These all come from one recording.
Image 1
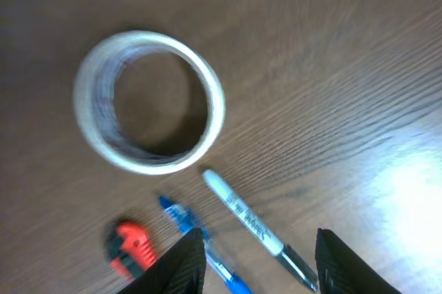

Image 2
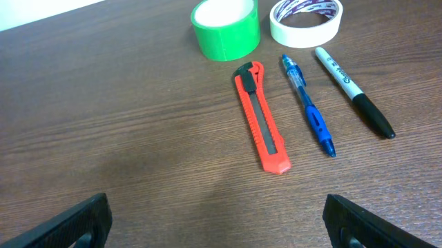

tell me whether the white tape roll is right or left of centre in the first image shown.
left
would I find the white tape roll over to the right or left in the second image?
right
